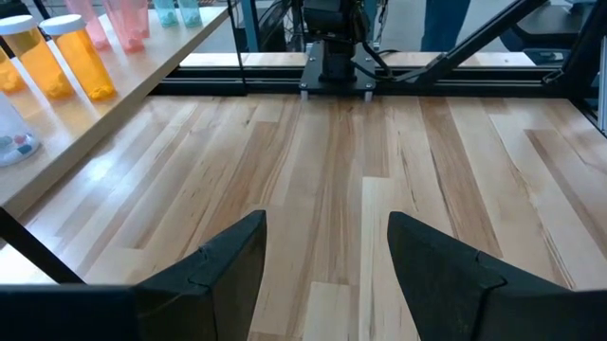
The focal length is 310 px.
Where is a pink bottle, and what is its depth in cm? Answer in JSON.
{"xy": [127, 23], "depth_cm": 31.7}
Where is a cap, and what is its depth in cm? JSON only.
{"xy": [60, 25], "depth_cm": 22.0}
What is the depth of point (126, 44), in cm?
33.5
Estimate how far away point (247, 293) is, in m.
0.080
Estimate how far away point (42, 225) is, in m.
0.360
